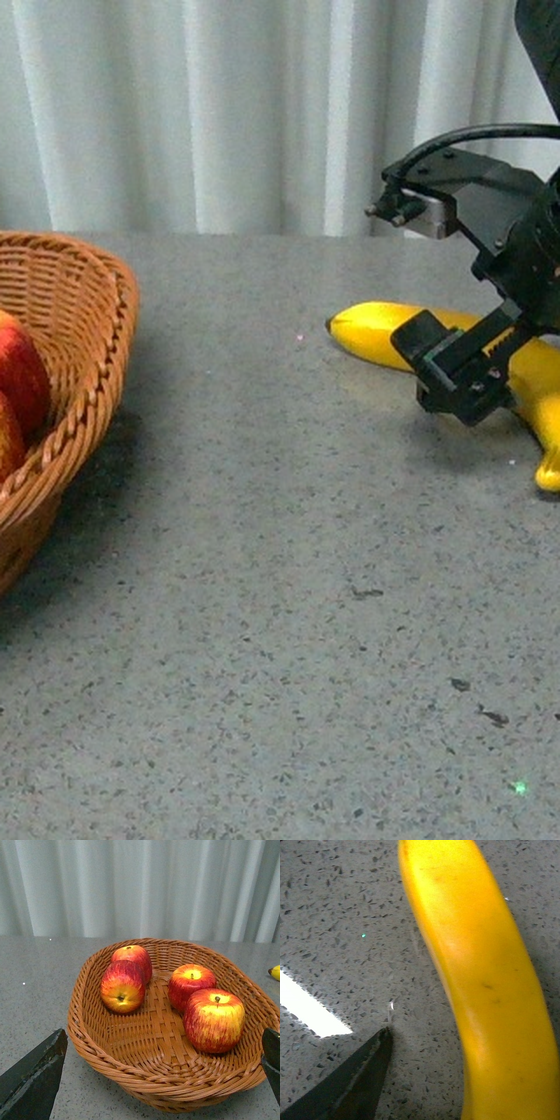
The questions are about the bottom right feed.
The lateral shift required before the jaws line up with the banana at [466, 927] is 2 mm to the left.
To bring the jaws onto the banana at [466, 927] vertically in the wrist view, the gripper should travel 46 mm up.
